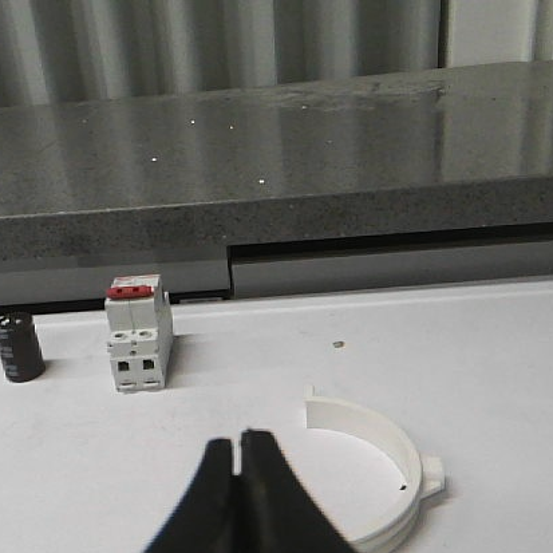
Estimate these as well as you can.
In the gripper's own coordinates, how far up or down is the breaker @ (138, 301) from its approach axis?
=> In the end effector's frame, the vertical correction needed to align with the breaker @ (138, 301) is 3.5 inches down.
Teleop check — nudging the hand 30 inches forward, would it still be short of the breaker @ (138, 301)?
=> No.
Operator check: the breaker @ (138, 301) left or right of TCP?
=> In this image, the breaker @ (138, 301) sits on the gripper's left.
